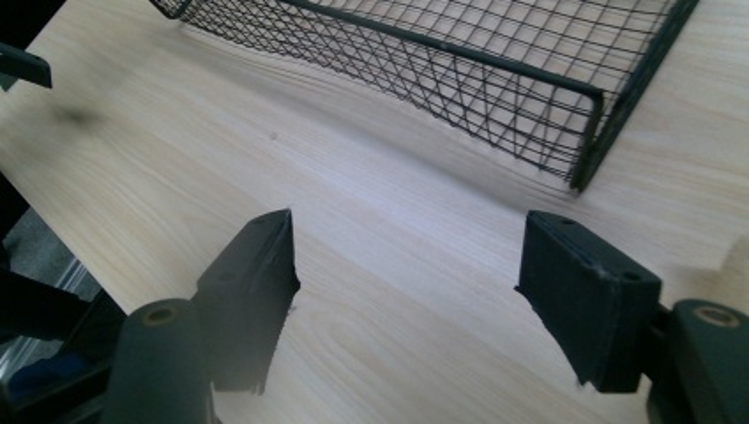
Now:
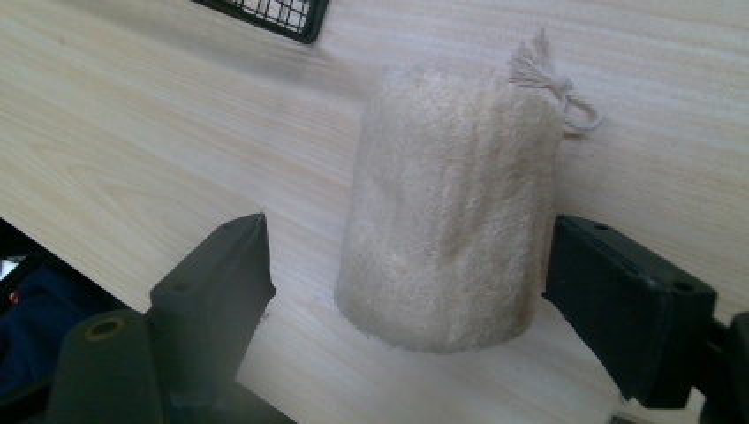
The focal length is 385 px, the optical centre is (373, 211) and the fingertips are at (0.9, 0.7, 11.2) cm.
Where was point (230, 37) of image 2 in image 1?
[479, 170]
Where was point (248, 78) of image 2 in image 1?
[494, 209]
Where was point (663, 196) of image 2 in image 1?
out of view
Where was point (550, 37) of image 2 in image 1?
out of view
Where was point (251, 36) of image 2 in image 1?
[506, 175]
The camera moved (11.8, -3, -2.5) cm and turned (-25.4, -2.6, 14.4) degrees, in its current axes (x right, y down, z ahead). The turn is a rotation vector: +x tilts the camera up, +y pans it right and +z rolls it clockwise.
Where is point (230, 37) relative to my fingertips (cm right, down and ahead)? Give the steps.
Match in image 1: (479, 170)
Lens distortion: small
Without the rotation = (479, 170) rotated by (25.4, 2.6, -14.4) degrees = (479, -61)
Shift in x = 479 − 230 = 249 px
Pixels from centre = 479 − 373 = 106 px
Depth = (focal length × move right − pixels from centre × move ahead) ÷ shift = (385 × 11.8 − 106 × (-2.5)) ÷ 249 = (4543 − (-265)) ÷ 249 = 4808 ÷ 249 = 19.3 cm
Right of the camera = (x − centre x) × depth ÷ focal length = (230 − 373) × 19.3 ÷ 385 = -7.2 cm
Down from the camera = (y − centre y) × depth ÷ focal length = (37 − 211) × 19.3 ÷ 385 = -8.7 cm
Offset = (right, down, depth) − fingertips = (-7.2, -8.7, 19.3) − (0.9, 0.7, 11.2) = (-8.1, -9.4, 8.1) cm
Between the fingers? no
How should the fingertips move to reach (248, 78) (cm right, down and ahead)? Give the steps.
Match in image 1: (494, 209)
Lens distortion: small
Without the rotation = (494, 209) rotated by (25.4, 2.6, -14.4) degrees = (502, -13)
Shift in x = 502 − 248 = 254 px
Pixels from centre = 502 − 373 = 129 px
Depth = (focal length × move right − pixels from centre × move ahead) ÷ shift = (385 × 11.8 − 129 × (-2.5)) ÷ 254 = (4543 − (-322.5)) ÷ 254 = 4865.5 ÷ 254 = 19.2 cm
Right of the camera = (x − centre x) × depth ÷ focal length = (248 − 373) × 19.2 ÷ 385 = -6.2 cm
Down from the camera = (y − centre y) × depth ÷ focal length = (78 − 211) × 19.2 ÷ 385 = -6.6 cm
Offset = (right, down, depth) − fingertips = (-6.2, -6.6, 19.2) − (0.9, 0.7, 11.2) = (-7.1, -7.3, 8.0) cm
Between the fingers? no
